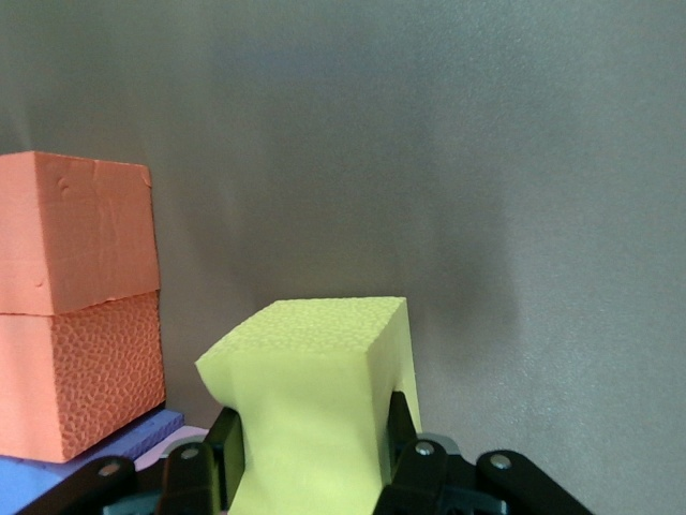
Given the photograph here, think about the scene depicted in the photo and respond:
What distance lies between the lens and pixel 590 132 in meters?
0.152

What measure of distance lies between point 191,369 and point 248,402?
0.316 feet

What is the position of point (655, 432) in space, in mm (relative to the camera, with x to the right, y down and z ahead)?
(117, 66, 155)

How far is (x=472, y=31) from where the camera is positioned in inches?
6.29

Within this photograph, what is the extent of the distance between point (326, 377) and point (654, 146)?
14.0 cm

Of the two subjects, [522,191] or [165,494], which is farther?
[522,191]

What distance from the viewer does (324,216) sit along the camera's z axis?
0.602 ft

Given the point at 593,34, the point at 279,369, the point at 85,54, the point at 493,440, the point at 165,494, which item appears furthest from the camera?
the point at 85,54

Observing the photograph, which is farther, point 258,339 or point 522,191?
point 522,191

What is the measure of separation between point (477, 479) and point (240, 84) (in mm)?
179

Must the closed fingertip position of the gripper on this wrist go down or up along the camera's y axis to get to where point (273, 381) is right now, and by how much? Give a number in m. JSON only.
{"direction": "up", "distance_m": 0.024}

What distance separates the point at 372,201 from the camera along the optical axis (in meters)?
0.177

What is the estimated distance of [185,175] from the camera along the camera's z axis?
0.658 feet

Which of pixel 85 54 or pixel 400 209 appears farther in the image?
pixel 85 54

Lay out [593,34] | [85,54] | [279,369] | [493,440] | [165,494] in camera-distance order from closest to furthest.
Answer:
[165,494], [279,369], [593,34], [493,440], [85,54]

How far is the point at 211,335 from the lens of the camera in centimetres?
20.5

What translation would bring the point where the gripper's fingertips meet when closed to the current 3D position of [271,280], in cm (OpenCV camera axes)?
(-2.4, -5.0, 2.9)

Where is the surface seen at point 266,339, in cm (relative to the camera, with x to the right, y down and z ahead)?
(-2.5, 2.5, 13.1)

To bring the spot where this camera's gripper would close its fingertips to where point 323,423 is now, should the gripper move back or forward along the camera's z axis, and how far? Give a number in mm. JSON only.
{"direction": "back", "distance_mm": 43}

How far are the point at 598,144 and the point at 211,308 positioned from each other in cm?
18.0

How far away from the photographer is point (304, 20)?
17.8 cm

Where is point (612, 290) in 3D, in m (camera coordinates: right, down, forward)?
(0.100, 0.012, 0.155)

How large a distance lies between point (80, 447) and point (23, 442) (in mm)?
22

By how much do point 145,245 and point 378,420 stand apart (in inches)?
5.64

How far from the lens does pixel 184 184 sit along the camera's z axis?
20.1cm

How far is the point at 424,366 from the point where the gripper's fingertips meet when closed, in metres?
0.049

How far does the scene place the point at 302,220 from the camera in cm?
18.6
